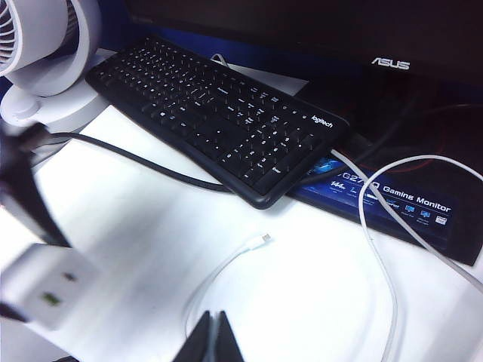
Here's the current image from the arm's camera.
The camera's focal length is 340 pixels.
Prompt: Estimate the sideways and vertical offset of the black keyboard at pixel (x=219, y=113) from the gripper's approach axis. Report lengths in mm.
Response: left 33 mm / down 79 mm

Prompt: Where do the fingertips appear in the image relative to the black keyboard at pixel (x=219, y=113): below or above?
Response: below

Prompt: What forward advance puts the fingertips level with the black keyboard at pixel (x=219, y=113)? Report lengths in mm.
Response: around 367 mm

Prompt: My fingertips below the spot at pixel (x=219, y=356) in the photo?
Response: no

